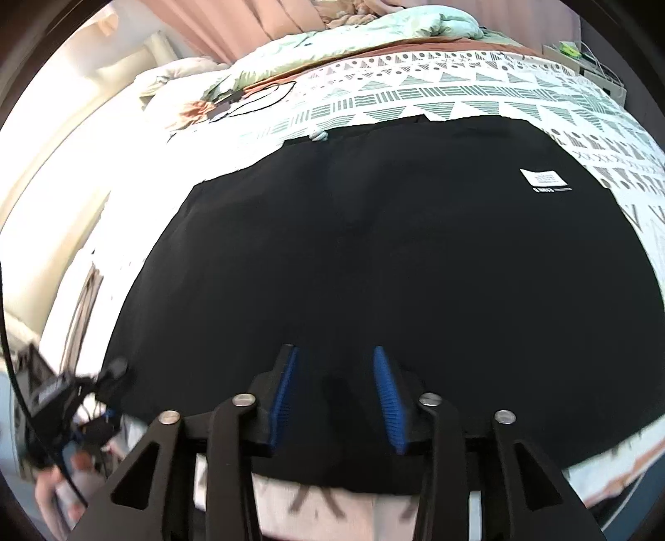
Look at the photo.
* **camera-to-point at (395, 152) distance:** 21 cm.
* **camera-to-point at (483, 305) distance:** 12 cm.
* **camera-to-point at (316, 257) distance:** 18 cm.
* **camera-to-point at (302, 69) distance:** 63 cm.
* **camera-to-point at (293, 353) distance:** 11 cm.
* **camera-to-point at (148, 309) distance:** 21 cm.
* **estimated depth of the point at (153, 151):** 64 cm.
